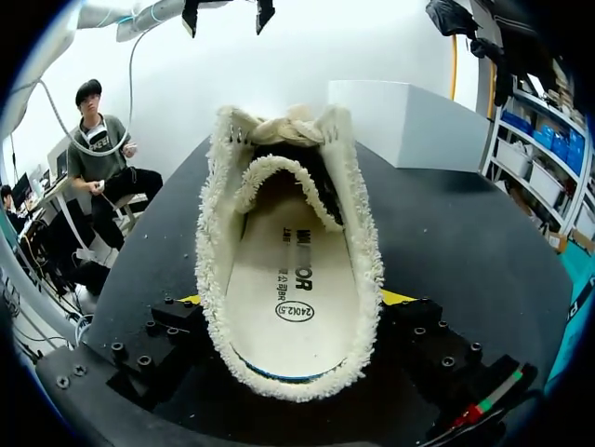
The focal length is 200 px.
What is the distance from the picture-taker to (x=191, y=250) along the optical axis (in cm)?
14.7

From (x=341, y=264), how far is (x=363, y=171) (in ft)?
0.653

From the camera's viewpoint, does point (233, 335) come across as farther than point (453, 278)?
No

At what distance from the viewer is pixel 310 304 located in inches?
3.39

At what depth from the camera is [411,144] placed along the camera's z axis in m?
0.260

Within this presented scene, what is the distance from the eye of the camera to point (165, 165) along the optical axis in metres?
1.376

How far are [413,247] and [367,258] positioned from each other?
0.102 metres

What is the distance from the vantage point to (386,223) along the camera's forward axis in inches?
6.88

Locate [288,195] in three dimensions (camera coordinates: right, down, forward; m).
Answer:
(-0.008, -0.021, 0.153)

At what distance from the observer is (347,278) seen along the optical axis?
97 mm

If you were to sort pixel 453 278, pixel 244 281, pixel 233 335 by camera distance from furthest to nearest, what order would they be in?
pixel 453 278, pixel 244 281, pixel 233 335

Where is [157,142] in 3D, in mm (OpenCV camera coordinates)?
(-1194, -661, 1241)

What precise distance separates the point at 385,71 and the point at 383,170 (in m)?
1.449

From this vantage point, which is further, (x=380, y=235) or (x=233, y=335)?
(x=380, y=235)

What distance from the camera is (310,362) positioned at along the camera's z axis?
63mm

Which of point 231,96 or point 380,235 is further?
point 231,96

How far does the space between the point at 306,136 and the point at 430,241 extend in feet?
0.480

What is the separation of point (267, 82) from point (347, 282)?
1.470 meters

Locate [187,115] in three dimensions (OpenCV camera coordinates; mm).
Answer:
(-863, -820, 1173)

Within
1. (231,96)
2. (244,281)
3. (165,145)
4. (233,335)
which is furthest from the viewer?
(165,145)

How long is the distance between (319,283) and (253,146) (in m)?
0.116

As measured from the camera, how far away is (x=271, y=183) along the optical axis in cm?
16.1

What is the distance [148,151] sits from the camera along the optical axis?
1.257 meters
